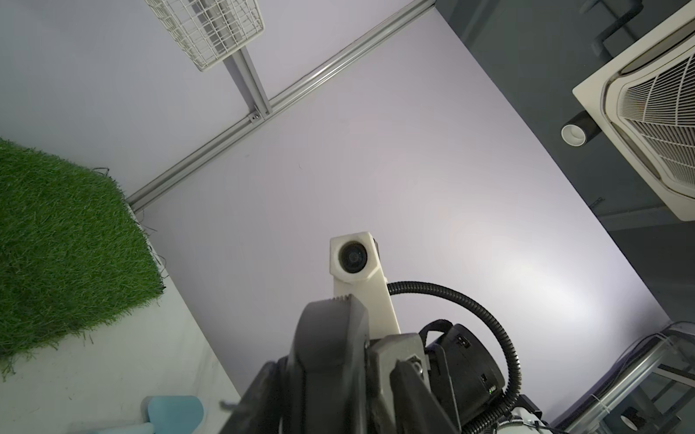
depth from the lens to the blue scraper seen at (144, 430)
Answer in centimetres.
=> 36.4 cm from the camera.
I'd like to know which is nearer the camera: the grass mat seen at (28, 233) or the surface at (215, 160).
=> The grass mat seen at (28, 233) is nearer the lens.
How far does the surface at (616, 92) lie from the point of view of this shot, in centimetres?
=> The depth is 162.6 cm.
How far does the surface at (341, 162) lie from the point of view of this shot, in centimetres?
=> Depth: 77.2 cm.
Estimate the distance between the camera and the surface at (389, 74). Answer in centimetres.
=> Roughly 79.8 cm from the viewpoint.
